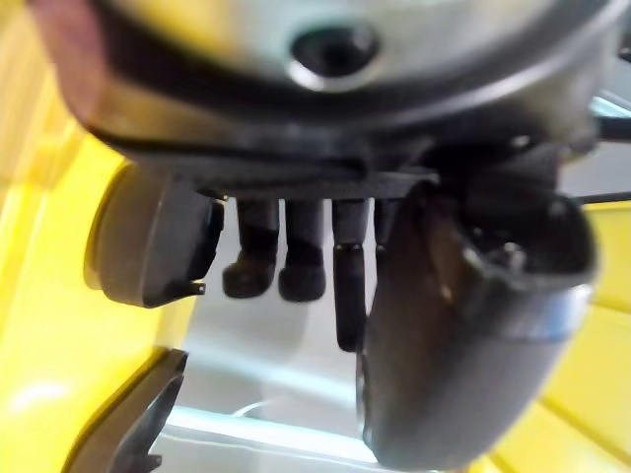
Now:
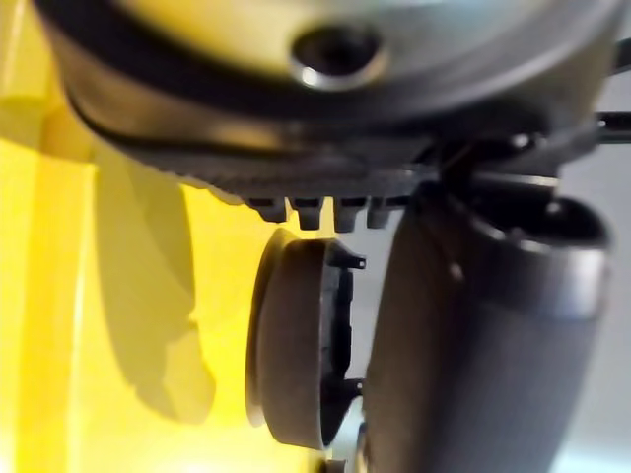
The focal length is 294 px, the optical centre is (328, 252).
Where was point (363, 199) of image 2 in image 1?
on the gripper
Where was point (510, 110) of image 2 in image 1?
on the gripper
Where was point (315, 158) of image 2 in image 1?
on the gripper
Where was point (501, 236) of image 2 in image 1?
on the gripper
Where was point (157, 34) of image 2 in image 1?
on the gripper
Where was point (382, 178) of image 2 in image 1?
on the gripper
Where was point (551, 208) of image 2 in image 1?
on the gripper
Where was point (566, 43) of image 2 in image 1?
on the gripper
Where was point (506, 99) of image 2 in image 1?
on the gripper
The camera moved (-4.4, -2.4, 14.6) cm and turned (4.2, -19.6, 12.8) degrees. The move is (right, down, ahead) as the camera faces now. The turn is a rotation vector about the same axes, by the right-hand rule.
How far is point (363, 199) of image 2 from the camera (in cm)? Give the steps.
Match in image 1: it moves with the camera, so can't triangulate
Depth ~ 10.7 cm
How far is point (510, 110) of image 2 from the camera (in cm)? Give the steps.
Match in image 1: it moves with the camera, so can't triangulate
Depth ~ 4.4 cm
